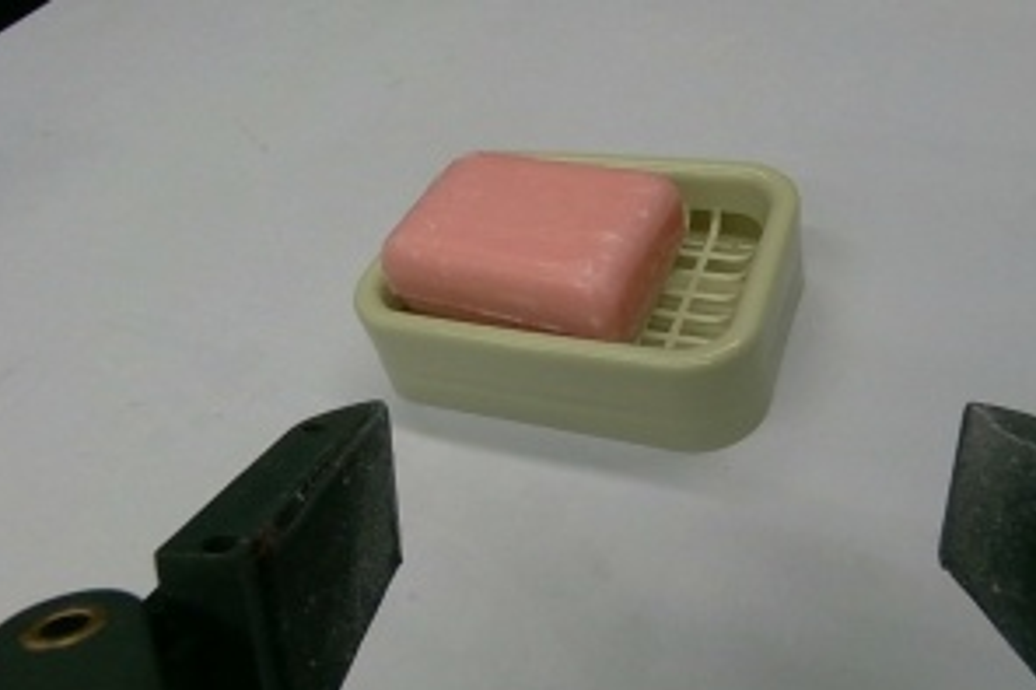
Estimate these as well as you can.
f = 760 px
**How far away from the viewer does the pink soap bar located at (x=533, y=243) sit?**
Approx. 20.4 cm.

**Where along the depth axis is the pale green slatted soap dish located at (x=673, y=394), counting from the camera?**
Approx. 19.3 cm.

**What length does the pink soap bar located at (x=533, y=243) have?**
Approx. 7.8 cm.

